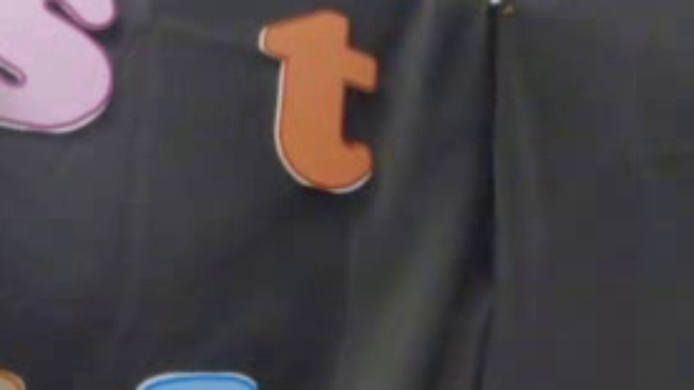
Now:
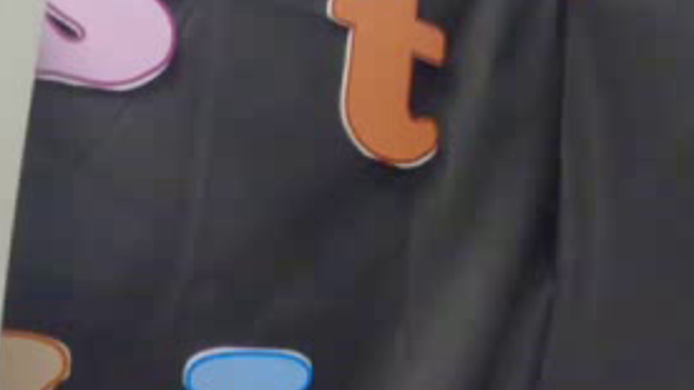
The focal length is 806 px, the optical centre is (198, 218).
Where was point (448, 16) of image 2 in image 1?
[379, 42]
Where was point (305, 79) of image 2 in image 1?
[240, 111]
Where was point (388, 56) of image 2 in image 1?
[321, 85]
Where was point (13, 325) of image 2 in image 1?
out of view
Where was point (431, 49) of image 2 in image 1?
[363, 76]
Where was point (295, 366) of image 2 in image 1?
[241, 387]
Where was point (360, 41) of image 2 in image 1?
[293, 72]
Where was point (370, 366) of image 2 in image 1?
[314, 385]
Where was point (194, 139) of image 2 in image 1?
[134, 175]
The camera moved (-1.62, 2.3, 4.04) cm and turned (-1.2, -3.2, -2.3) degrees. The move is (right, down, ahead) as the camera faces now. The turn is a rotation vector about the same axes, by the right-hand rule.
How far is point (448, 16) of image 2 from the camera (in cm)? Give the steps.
Match in image 1: (379, 42)
Lens distortion: too large to triangulate
Depth ~ 107.3 cm
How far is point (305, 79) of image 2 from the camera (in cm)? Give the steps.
Match in image 1: (240, 111)
Lens distortion: too large to triangulate
Depth ~ 96.7 cm
